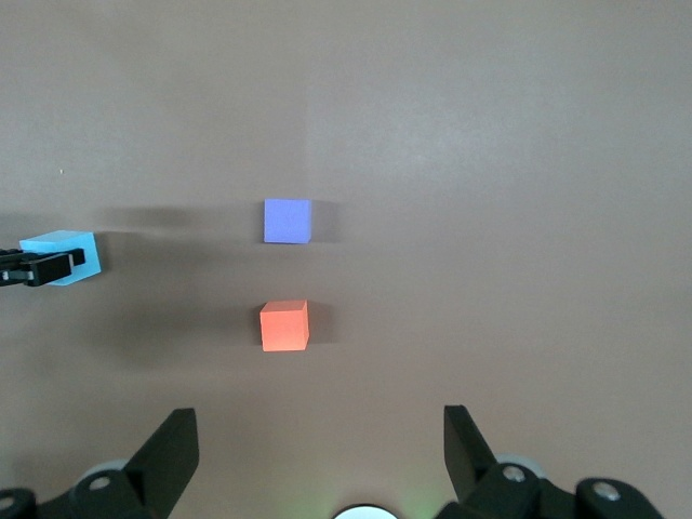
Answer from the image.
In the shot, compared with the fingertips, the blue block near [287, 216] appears higher.
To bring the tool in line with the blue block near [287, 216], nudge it left.
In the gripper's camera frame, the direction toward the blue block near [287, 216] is up.
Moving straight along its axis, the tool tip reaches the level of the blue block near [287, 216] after 0.426 m.
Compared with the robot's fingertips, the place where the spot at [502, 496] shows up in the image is lower.
